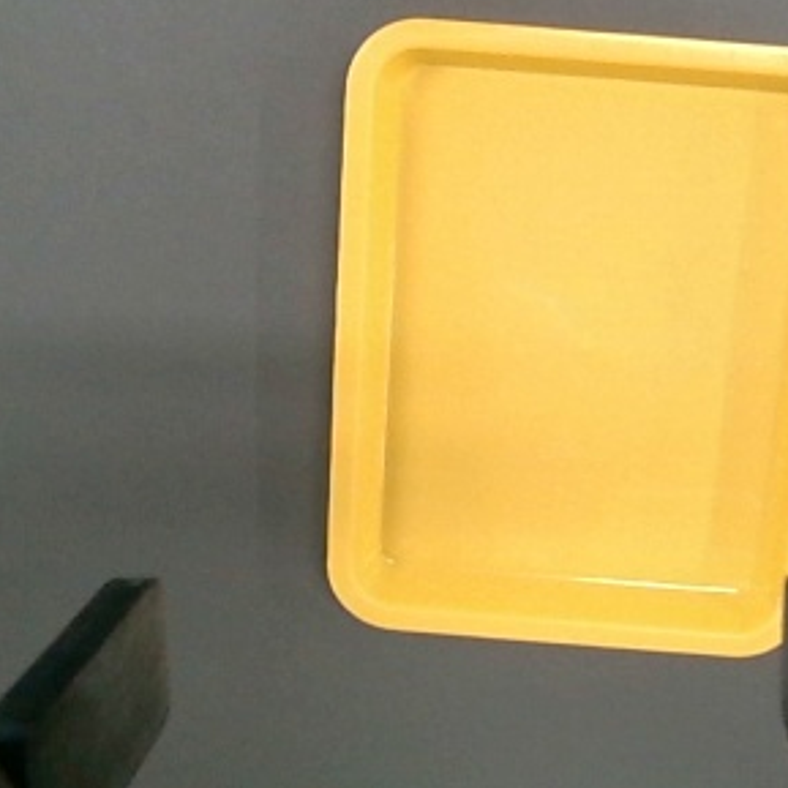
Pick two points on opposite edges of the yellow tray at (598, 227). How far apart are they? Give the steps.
True size: about 33.1 cm
Edge pixels: (567, 642), (614, 36)
Apparent size = sqrt((614 - 567)^2 + (642 - 36)^2) = 608 px
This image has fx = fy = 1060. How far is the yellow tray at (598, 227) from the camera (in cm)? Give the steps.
Depth = focal length * true size / apparent size = 1060 * 33.1 / 608 = 57.7 cm
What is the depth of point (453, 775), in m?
0.63
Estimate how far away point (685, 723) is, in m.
0.62
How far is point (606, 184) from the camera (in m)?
0.56
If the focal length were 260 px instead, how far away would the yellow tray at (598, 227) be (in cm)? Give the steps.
Depth = focal length * true size / apparent size = 260 * 33.1 / 608 = 14.2 cm
